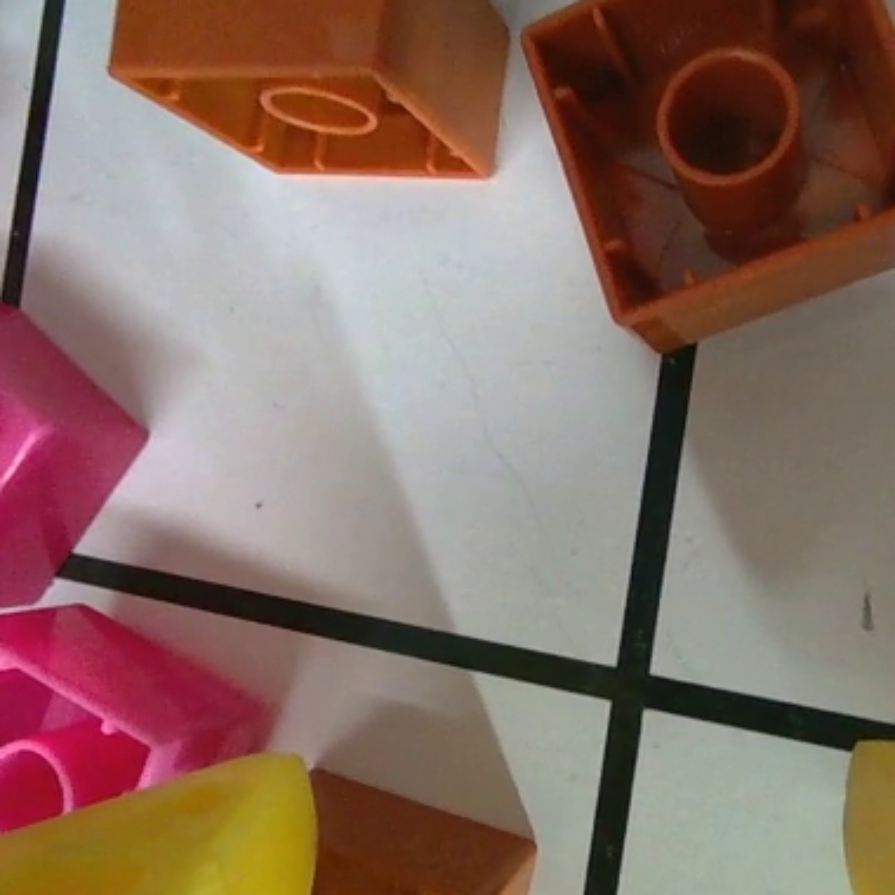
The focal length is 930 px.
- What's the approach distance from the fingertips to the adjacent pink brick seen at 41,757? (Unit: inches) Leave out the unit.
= 0.5
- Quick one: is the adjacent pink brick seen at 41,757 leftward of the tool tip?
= Yep
